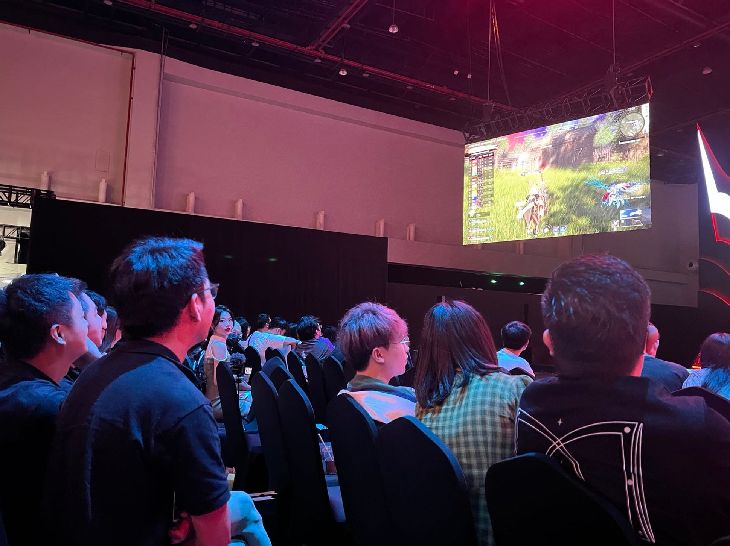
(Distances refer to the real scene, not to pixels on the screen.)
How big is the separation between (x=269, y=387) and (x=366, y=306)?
0.65 m

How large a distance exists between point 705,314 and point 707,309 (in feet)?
0.81

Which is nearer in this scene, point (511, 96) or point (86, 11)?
point (86, 11)

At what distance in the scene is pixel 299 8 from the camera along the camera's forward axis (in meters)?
7.49

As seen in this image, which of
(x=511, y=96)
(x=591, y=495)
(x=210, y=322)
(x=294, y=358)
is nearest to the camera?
(x=591, y=495)

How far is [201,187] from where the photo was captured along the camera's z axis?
29.7 ft

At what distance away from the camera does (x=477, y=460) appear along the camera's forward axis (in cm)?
156

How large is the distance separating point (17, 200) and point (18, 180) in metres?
0.44

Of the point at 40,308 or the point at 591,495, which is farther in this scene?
the point at 40,308

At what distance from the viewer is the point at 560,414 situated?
1.18m

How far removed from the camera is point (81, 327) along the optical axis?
5.21 ft

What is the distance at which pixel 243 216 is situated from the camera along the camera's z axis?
9411mm

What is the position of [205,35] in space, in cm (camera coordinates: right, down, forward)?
(-261, -389, 863)

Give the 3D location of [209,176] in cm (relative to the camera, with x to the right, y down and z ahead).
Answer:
(-270, -168, 914)

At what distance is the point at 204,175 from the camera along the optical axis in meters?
9.10

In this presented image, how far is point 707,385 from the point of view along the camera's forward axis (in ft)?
8.65

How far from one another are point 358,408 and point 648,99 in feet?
20.3

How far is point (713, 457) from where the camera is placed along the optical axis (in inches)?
40.3

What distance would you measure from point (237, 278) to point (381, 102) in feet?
15.7

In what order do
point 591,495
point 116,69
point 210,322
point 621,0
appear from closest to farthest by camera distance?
point 591,495
point 210,322
point 621,0
point 116,69

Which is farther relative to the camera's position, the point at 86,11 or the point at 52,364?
the point at 86,11

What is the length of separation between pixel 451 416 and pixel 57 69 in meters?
8.93

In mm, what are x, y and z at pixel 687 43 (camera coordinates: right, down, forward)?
(4519, -3219, 7395)
